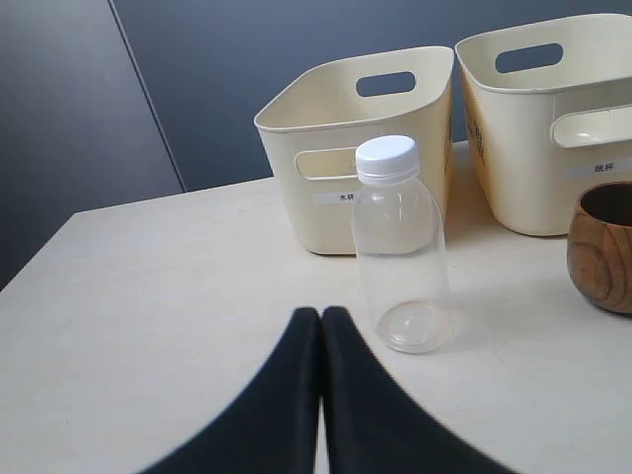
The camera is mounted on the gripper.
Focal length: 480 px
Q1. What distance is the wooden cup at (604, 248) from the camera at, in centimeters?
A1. about 33.2 cm

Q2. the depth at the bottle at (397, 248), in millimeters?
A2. about 328 mm

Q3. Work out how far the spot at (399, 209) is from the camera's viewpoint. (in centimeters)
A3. about 32.0 cm

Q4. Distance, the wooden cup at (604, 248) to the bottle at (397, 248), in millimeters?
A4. about 140 mm

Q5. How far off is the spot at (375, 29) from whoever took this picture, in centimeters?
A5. about 92.7 cm

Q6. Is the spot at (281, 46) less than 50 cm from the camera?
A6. no

